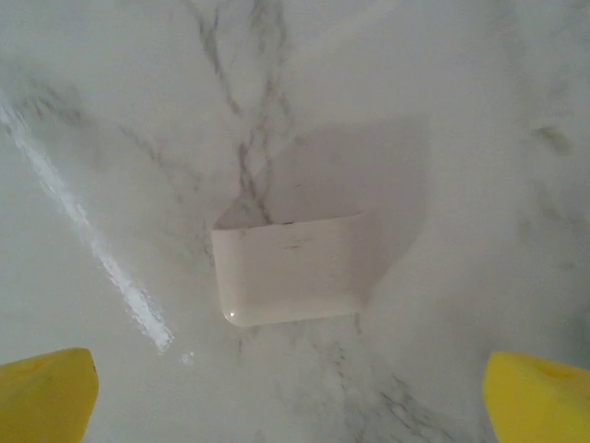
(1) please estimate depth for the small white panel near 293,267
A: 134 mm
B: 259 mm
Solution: A
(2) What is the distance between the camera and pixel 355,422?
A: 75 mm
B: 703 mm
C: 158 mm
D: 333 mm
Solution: C
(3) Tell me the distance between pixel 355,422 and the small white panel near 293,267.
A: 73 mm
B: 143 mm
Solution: A
